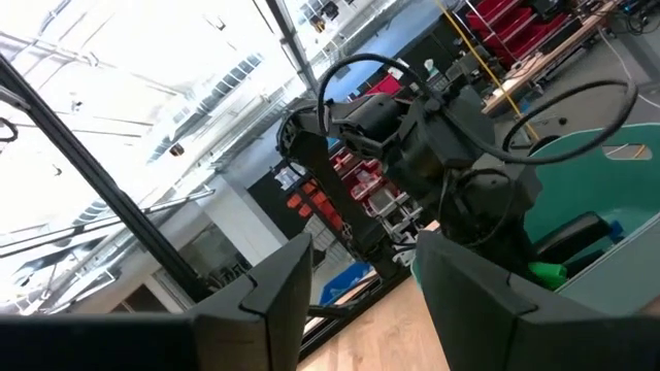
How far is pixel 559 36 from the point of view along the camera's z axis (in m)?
2.24

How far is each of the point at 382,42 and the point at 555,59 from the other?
2.93 metres

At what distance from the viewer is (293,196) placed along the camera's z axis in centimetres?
282.1

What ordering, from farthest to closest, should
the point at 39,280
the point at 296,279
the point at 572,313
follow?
the point at 39,280 → the point at 296,279 → the point at 572,313

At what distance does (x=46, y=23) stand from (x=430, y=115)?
9.843ft

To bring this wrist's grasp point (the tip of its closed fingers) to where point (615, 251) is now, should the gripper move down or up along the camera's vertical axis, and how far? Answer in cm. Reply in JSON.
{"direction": "down", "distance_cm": 3.8}

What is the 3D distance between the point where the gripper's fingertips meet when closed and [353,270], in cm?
263.6

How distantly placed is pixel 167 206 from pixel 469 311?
5.32m

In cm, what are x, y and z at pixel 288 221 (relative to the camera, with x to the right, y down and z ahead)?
(-62.4, 49.7, 483.9)

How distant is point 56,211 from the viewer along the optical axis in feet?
12.26

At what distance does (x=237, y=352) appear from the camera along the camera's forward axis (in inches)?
1.81

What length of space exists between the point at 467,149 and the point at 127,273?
18.035ft

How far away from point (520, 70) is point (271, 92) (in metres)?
3.24

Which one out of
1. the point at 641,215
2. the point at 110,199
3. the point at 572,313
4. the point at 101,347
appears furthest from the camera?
the point at 110,199

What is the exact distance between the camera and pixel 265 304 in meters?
0.06

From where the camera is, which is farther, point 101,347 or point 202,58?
point 202,58

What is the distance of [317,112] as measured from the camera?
453mm

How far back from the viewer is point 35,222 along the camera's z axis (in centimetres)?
360.2

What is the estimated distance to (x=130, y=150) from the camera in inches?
151.88

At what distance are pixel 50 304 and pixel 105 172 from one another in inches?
200.61

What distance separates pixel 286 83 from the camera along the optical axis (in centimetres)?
481.6

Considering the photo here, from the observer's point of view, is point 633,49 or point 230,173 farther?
point 230,173

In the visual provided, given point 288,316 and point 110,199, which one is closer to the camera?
point 288,316

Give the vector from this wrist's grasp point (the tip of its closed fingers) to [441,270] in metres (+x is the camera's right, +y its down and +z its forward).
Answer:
(0.018, 0.003, -0.023)

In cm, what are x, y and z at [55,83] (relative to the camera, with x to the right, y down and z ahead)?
(-222.6, -83.0, 265.3)

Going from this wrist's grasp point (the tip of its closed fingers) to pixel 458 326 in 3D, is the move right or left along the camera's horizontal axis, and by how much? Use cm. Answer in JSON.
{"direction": "right", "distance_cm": 1.9}

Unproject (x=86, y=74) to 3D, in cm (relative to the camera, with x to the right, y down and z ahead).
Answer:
(-208.5, -95.4, 279.9)
